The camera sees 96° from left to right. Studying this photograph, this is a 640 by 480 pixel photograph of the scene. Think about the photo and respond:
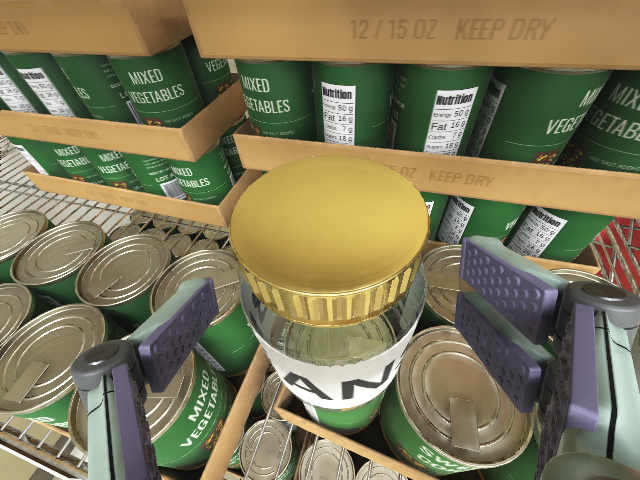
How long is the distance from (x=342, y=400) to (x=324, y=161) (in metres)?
0.110

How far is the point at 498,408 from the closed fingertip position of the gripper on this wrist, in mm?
124

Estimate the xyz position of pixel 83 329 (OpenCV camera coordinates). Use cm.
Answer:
(-17.6, 6.6, 21.5)

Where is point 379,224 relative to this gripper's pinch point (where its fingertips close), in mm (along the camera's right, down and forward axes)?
(12, -29, -35)

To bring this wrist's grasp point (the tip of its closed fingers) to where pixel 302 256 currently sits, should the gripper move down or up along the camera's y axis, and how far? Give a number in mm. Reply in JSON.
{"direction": "up", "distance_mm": 19}

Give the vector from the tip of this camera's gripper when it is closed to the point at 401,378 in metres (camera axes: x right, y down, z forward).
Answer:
(0.044, 0.061, 0.050)

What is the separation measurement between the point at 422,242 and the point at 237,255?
56 millimetres

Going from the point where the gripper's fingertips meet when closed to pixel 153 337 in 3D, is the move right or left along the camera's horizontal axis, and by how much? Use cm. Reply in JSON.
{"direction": "left", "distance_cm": 5.9}

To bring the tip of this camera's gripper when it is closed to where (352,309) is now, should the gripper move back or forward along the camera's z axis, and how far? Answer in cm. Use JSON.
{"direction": "back", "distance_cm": 4.4}

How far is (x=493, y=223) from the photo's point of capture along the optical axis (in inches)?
11.66

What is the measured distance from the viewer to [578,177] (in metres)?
0.231

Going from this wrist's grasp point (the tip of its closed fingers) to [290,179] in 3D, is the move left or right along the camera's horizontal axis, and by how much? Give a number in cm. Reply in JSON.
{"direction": "left", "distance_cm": 1.8}

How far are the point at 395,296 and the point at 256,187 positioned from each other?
64 millimetres

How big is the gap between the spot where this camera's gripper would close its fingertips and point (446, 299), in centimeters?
12.1

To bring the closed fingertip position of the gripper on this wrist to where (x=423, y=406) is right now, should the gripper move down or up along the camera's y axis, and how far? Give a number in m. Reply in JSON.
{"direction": "down", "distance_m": 0.072}

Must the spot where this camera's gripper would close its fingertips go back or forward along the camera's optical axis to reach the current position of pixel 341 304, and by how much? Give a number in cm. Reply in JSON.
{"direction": "back", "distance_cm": 4.6}

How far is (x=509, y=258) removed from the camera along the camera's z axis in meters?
0.098

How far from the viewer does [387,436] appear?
0.234 metres

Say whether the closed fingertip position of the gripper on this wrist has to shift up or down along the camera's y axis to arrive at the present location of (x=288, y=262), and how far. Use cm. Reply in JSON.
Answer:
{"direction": "up", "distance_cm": 1.7}

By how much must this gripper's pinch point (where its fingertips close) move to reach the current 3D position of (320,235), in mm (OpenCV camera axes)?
(-7, -25, -37)
